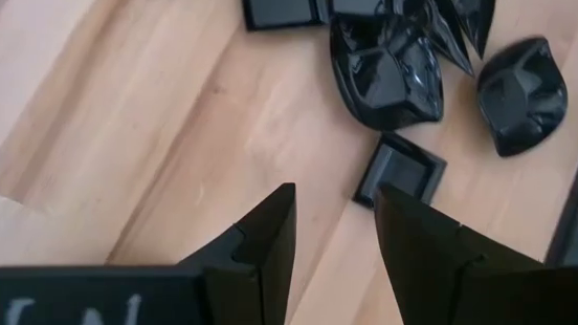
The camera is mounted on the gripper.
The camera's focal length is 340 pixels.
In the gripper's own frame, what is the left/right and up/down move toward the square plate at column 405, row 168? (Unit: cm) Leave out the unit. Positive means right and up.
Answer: [6.8, -5.7]
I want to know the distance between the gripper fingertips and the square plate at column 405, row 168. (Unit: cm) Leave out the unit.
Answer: 17.5
